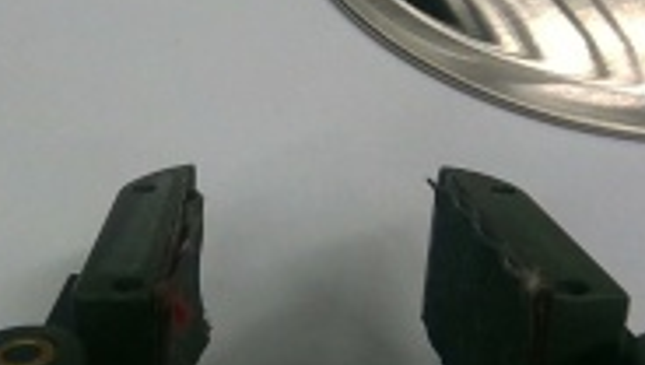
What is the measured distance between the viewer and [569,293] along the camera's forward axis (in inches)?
2.67

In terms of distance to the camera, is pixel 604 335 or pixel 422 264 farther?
pixel 422 264

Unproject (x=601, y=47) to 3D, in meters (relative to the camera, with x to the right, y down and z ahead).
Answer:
(0.053, -0.026, 0.152)

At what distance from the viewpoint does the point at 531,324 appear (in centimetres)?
6.8

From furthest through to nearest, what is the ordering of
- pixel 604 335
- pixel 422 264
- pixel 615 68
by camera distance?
pixel 615 68
pixel 422 264
pixel 604 335

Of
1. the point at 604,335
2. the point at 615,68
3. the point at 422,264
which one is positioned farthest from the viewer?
the point at 615,68

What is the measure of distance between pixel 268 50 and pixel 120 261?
3.39 inches

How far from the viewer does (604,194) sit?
138 millimetres

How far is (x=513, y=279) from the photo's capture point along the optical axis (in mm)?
71

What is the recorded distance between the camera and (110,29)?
0.505 ft

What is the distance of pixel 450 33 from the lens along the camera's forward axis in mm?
153

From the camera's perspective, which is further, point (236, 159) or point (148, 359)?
point (236, 159)

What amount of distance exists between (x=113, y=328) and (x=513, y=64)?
0.343ft

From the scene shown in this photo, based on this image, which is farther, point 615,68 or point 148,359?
point 615,68

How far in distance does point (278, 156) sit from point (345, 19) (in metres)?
0.038

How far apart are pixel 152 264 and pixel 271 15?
96 mm

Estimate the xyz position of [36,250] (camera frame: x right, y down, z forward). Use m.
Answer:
(-0.048, 0.011, 0.122)

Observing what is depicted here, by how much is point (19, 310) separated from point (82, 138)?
35 millimetres

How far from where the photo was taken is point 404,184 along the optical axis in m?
0.135

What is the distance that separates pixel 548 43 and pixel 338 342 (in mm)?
74

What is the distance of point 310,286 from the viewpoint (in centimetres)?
12.2

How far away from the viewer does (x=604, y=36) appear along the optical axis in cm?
15.4

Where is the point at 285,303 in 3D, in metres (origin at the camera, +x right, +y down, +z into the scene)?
(-0.006, 0.019, 0.120)
